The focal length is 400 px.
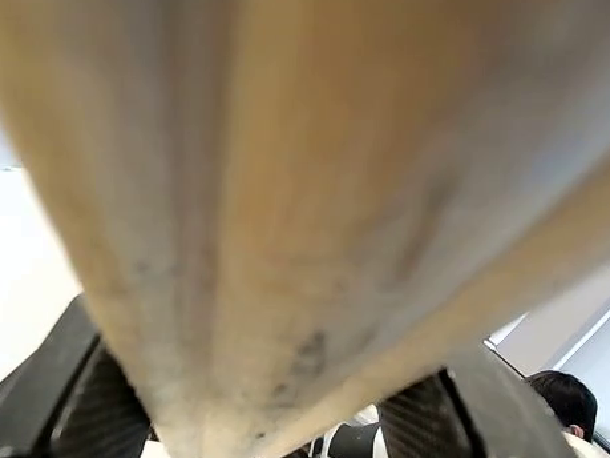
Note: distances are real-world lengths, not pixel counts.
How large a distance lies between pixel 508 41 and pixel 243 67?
27 mm

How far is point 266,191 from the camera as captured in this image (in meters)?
0.05

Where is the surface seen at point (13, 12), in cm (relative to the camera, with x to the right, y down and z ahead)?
(-3.0, -2.2, 4.1)

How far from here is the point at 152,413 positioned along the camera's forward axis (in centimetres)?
7.8

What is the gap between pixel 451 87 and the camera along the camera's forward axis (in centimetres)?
4.5

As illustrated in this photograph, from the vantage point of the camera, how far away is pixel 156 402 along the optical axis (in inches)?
2.88

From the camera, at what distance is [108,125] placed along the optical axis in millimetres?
44

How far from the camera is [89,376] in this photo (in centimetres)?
5.7

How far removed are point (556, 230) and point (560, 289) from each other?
0.034ft

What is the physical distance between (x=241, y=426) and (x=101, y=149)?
6.1 centimetres

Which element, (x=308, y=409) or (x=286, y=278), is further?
(x=308, y=409)

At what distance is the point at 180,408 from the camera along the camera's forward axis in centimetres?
7.3

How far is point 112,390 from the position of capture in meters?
0.06

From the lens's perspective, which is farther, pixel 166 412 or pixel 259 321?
pixel 166 412

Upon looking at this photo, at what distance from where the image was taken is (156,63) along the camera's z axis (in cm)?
4.3

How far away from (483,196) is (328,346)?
0.03 metres

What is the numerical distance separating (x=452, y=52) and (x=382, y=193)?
1.6 cm

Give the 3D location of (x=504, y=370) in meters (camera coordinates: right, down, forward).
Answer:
(0.031, 0.022, 0.065)

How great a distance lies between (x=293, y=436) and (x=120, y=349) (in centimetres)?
4.5

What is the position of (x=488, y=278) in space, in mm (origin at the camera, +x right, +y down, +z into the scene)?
(24, 7, 55)

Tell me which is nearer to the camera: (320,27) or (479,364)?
(320,27)
